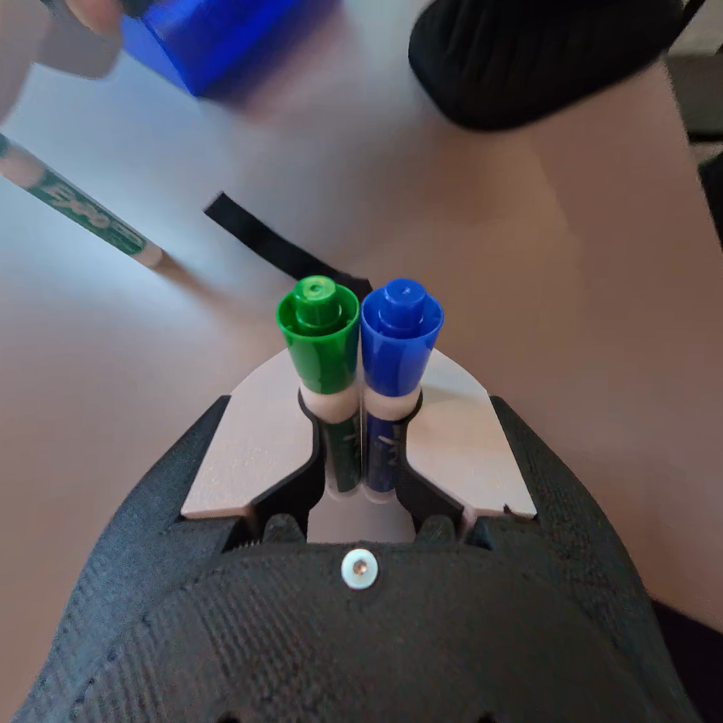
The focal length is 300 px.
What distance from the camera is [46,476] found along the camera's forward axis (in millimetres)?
203

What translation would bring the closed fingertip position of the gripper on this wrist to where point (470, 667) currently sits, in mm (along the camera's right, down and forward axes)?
(15, 49, -104)

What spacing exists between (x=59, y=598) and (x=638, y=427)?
367 mm

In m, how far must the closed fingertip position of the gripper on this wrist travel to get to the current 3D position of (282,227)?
0.13

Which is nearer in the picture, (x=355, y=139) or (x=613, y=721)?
(x=613, y=721)

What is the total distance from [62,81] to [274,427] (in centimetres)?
40.8

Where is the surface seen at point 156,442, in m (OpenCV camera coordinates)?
(-0.137, 0.054, 0.202)

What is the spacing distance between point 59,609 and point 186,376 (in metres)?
0.16

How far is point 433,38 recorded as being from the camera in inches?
8.78

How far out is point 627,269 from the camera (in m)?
0.20

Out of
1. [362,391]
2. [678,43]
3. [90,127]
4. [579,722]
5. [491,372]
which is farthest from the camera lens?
[678,43]

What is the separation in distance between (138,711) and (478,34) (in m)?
0.35

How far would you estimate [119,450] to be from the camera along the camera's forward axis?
7.97 inches

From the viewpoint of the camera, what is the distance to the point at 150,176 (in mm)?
243

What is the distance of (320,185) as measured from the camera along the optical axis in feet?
0.75

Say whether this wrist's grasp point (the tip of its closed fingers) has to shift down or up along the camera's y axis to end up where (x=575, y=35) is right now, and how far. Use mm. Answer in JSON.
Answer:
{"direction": "up", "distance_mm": 217}

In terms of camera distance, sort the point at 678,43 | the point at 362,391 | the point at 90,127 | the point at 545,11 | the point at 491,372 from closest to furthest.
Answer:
the point at 362,391
the point at 491,372
the point at 545,11
the point at 90,127
the point at 678,43

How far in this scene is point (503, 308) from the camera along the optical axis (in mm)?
200

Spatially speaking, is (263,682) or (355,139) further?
(355,139)

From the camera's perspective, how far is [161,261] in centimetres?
22.8

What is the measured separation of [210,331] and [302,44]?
258mm

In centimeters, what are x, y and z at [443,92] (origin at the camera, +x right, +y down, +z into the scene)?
(6.0, -19.6, 22.1)

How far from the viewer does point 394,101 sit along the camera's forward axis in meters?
0.24

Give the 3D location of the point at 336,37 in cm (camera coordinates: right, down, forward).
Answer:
(-2.1, -27.3, 25.6)

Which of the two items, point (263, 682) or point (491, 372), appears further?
point (491, 372)

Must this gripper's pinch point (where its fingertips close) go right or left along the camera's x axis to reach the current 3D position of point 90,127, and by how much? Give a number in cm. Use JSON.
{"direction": "left", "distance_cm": 23.0}

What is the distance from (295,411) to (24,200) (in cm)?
33.6
